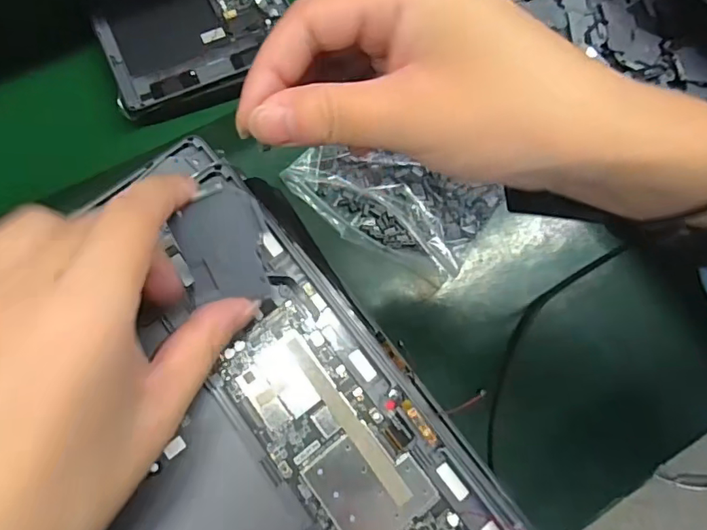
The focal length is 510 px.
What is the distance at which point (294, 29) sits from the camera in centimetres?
16.2

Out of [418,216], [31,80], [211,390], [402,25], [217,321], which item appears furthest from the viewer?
[31,80]

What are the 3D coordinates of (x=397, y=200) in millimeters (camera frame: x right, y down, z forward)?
(33, -52, 408)

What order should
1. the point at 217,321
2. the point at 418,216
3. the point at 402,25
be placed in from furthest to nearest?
the point at 418,216 > the point at 217,321 > the point at 402,25

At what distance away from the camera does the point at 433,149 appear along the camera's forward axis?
0.536 feet

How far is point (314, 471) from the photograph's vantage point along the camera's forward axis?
0.676 ft

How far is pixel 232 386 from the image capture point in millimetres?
209

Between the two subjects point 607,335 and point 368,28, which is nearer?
point 368,28

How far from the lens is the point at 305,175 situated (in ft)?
1.333

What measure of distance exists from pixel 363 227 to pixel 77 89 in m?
0.341

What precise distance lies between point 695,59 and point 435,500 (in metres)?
0.453

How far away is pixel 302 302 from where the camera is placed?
0.725ft

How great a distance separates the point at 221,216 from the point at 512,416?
28.5 centimetres

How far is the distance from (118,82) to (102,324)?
0.335m

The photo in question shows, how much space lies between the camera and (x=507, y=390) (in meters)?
0.392

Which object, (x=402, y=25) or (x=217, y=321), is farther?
(x=217, y=321)

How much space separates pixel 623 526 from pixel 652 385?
2.701 ft

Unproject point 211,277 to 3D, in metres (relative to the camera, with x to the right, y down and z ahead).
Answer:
(-0.055, 0.004, 0.194)

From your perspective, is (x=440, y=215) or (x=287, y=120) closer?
(x=287, y=120)

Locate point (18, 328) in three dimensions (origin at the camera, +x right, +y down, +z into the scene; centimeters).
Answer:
(-8.6, 1.6, 12.4)

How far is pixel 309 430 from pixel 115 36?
379 mm

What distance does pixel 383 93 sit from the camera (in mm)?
161

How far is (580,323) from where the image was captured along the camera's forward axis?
1.350 feet
